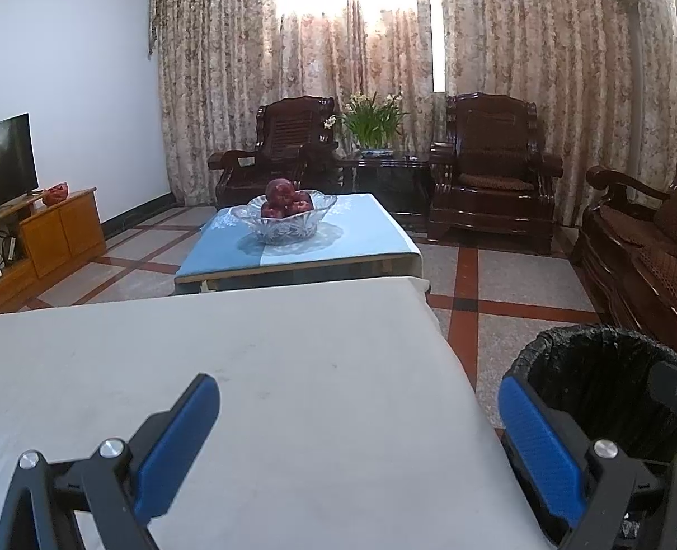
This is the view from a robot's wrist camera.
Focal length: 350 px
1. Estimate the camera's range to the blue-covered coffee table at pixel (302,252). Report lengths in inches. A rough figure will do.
Around 32 in
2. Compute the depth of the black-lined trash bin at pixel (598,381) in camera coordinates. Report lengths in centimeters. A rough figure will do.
Around 40 cm
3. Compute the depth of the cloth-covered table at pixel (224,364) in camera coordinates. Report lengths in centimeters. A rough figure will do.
Around 47 cm
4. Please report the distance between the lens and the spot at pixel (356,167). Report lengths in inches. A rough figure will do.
Around 91 in
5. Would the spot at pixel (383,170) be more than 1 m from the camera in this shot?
Yep
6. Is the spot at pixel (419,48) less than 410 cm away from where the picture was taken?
Yep
